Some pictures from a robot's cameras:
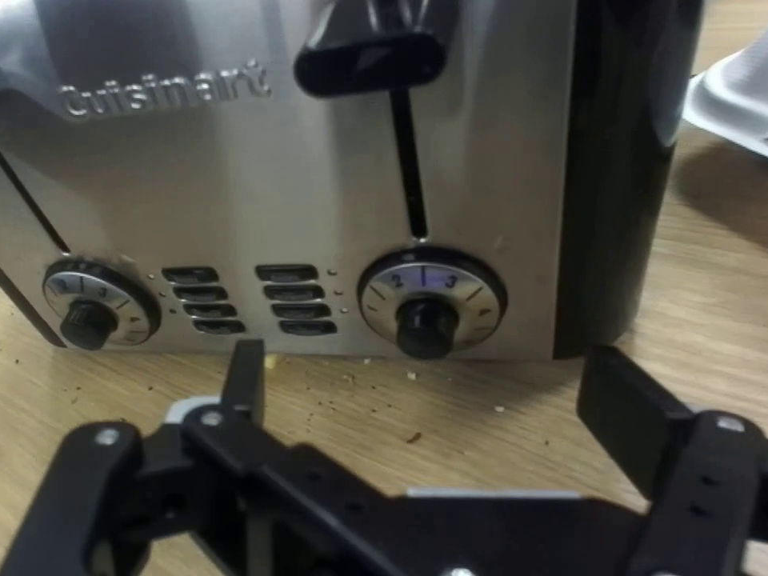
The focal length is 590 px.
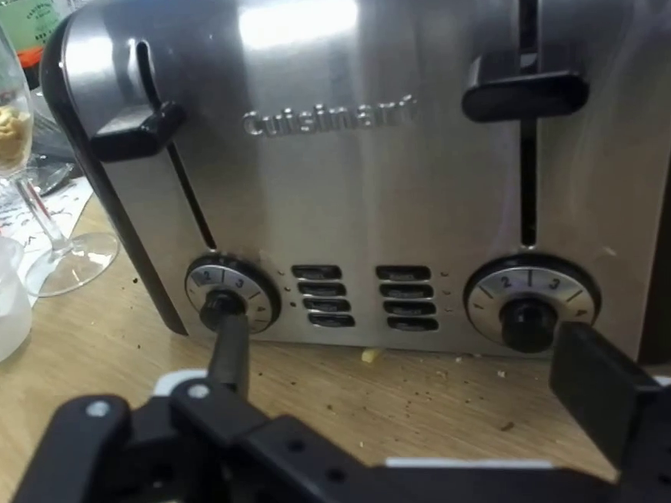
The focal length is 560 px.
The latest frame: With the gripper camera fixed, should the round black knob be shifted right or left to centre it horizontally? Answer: left
